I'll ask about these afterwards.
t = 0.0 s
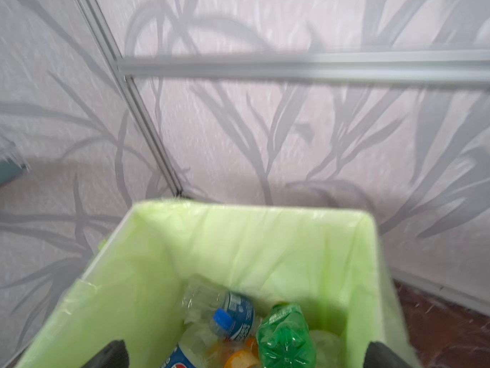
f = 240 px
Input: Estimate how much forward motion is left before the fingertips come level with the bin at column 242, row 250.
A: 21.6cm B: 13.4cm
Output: A: 21.6cm
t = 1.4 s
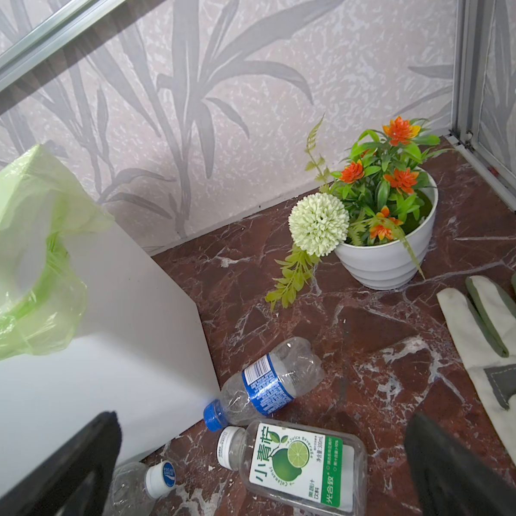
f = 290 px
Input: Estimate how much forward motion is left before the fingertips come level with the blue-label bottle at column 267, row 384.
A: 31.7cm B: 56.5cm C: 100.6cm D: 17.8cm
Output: D: 17.8cm
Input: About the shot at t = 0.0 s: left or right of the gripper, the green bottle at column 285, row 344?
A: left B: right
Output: B: right
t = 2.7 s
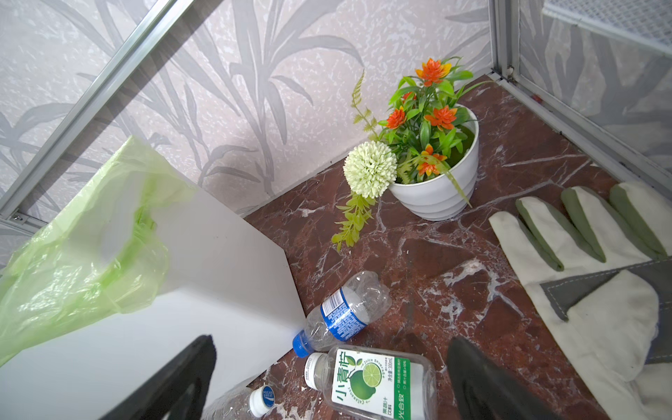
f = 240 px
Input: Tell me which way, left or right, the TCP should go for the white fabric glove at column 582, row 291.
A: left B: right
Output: B: right
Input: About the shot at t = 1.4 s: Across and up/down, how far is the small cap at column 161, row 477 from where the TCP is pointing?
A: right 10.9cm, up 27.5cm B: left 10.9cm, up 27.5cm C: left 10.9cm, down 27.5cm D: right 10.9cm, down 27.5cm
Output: C: left 10.9cm, down 27.5cm
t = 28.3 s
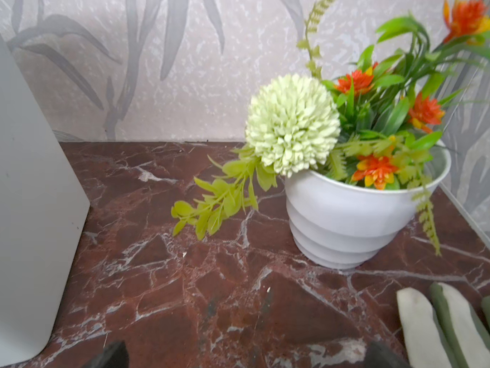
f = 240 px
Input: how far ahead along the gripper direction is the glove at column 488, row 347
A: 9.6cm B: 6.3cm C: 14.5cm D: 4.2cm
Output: B: 6.3cm
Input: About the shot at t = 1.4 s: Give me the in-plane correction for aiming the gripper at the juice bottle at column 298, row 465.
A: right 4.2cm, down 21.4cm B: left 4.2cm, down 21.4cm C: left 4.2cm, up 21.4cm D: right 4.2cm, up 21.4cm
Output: A: right 4.2cm, down 21.4cm
